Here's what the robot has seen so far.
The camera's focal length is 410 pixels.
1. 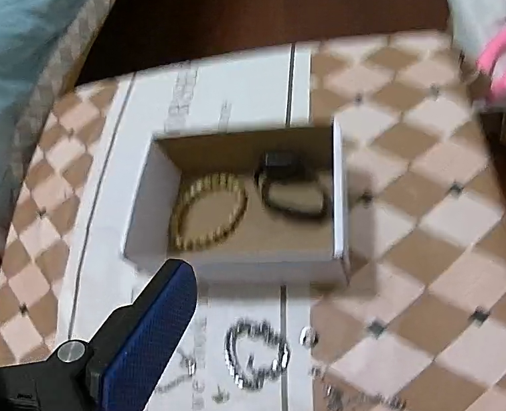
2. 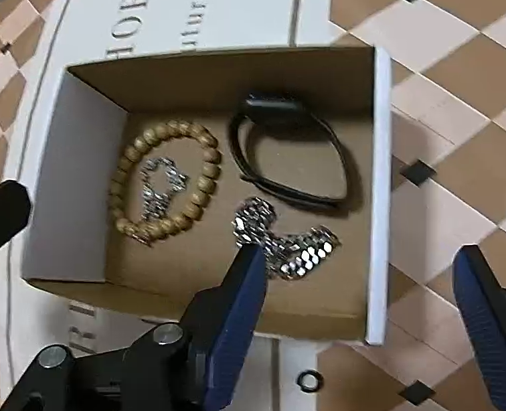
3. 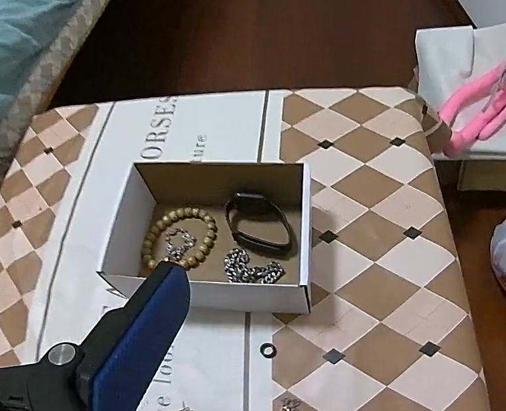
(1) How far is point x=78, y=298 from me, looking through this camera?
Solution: 0.403 m.
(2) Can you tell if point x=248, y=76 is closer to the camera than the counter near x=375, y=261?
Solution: No.
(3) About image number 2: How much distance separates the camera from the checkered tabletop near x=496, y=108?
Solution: 0.195 m.
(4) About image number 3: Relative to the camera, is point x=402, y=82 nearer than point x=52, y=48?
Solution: No.
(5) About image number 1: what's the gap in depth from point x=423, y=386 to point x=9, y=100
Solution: 0.255 m.
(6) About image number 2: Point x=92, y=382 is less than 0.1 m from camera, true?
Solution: Yes.
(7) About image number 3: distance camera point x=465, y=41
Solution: 0.865 m.
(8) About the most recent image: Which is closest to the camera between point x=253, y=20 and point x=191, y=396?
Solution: Point x=191, y=396.
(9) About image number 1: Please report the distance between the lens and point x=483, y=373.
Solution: 0.262 m.
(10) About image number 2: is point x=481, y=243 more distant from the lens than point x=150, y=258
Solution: No.
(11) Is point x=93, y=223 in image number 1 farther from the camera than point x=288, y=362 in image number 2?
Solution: Yes.
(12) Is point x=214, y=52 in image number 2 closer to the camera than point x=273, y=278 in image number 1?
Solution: Yes.
